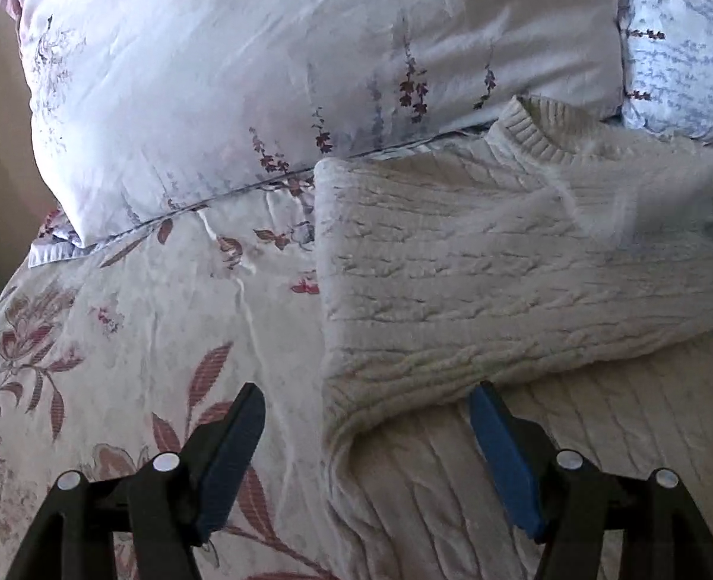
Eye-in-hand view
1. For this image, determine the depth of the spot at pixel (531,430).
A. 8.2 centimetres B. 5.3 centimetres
A
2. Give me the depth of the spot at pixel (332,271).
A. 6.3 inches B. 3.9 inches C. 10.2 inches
A
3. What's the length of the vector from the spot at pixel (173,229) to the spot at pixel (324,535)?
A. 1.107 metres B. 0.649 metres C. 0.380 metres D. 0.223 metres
D
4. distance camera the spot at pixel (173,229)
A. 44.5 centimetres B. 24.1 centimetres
B
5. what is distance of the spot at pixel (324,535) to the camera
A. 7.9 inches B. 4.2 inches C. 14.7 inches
B
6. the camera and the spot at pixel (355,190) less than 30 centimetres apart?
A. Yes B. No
A
